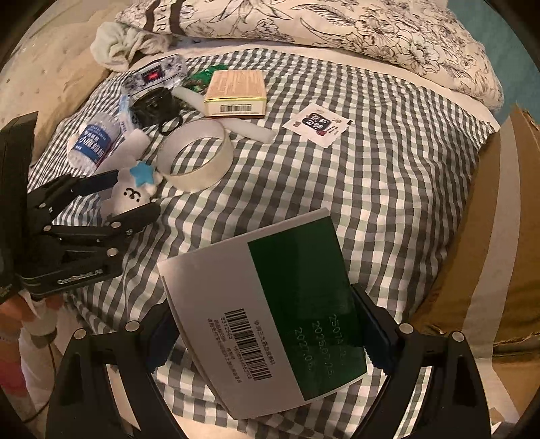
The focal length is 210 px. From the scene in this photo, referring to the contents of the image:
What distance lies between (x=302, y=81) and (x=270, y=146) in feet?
0.514

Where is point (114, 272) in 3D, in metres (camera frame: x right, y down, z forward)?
(-0.106, 0.031, 0.111)

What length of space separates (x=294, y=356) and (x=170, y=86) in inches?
15.93

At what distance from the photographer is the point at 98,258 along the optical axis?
3.88 inches

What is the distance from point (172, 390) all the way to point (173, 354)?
3.7 cm

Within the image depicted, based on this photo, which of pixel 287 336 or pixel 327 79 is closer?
pixel 287 336

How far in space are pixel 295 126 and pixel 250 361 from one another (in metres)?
0.236

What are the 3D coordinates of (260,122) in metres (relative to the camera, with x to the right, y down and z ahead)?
(-0.012, -0.127, 0.235)

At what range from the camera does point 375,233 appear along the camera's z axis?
0.559 feet

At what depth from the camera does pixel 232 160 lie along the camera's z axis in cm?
21.2

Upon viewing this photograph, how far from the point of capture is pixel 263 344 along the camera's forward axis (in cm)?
7.8

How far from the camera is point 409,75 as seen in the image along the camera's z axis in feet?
0.960

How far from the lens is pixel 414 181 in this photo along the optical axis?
0.600 feet

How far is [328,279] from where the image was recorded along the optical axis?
0.085 m

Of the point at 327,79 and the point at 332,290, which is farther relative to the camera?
the point at 327,79

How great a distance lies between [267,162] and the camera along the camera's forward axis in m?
0.207

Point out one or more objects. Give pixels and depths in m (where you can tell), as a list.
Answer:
- sachet (317, 124): 0.226 m
- patterned pouch (155, 72): 0.237 m
- plush toy (130, 194): 0.165 m
- blue-labelled jar (94, 140)
- tape ring (195, 154)
- cardboard box (499, 216)

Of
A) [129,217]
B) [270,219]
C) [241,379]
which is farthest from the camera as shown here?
[270,219]
